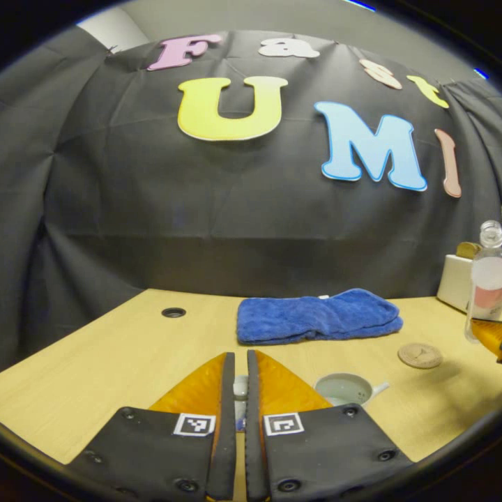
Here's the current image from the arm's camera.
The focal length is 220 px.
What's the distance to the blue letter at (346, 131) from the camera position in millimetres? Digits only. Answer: 533
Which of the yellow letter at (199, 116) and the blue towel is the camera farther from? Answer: yellow letter
